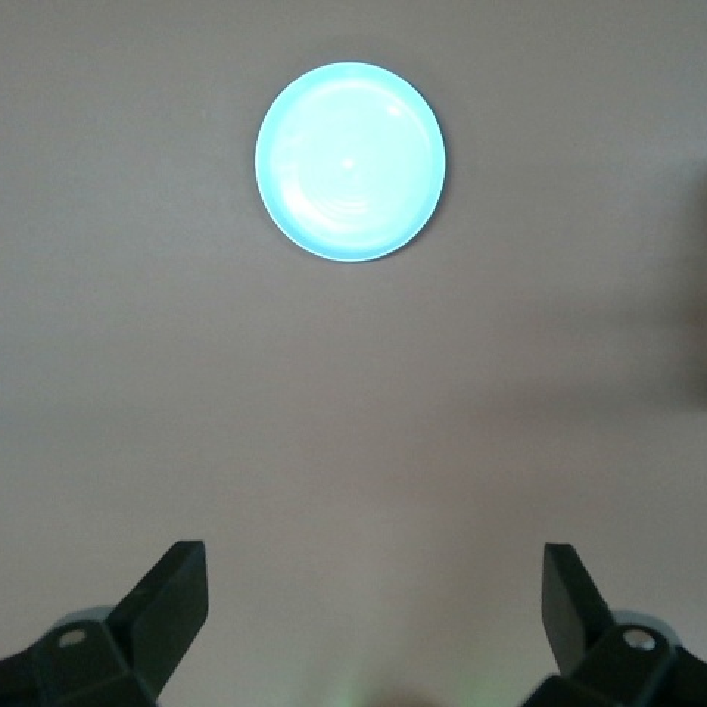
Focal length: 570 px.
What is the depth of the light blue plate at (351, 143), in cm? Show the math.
Actual span ≈ 18.5 cm
Opposite edges: (349, 64), (349, 261)
Apparent span = 261 - 64 = 197 px
Distance from the camera = focal length × actual span / apparent span = 570 × 18.5 / 197 = 53.5 cm
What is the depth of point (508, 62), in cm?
54.4
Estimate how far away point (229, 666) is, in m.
0.68
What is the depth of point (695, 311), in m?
0.58
